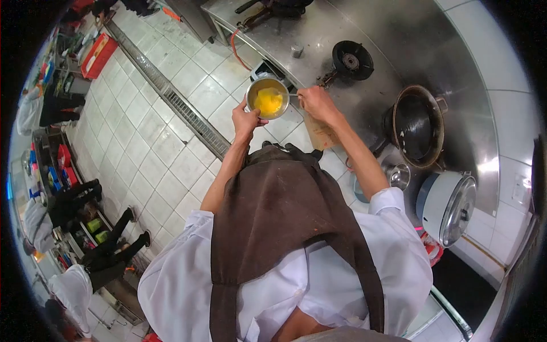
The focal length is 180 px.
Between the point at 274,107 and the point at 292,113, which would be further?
the point at 292,113

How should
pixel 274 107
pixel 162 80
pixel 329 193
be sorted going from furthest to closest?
pixel 162 80 → pixel 274 107 → pixel 329 193

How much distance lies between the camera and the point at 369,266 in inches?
6.93

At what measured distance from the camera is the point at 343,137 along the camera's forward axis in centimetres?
40.4

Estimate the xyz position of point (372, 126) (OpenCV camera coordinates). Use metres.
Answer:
(0.520, -0.282, 0.829)

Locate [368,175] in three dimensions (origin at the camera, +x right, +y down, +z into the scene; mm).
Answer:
(229, -5, 398)

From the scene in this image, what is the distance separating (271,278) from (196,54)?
5.850 feet

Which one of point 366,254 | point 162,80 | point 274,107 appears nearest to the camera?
point 366,254

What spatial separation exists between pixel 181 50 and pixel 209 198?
1660mm

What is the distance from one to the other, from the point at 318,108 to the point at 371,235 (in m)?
0.312

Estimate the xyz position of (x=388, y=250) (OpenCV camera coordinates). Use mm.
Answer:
(147, 97, 185)

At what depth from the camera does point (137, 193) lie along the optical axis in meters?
1.498

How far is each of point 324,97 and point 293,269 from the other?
1.262 feet

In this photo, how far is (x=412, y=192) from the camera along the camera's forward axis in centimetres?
93.4

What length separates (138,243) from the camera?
63.81 inches

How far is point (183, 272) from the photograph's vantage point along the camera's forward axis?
6.25 inches

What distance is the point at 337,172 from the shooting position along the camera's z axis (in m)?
1.505

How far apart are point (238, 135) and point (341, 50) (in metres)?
0.695

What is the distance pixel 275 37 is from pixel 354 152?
74.5 centimetres

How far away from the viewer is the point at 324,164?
152.5 cm

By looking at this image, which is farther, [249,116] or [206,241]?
[249,116]

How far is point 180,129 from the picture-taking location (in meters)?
1.392

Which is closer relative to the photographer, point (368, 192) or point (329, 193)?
point (329, 193)
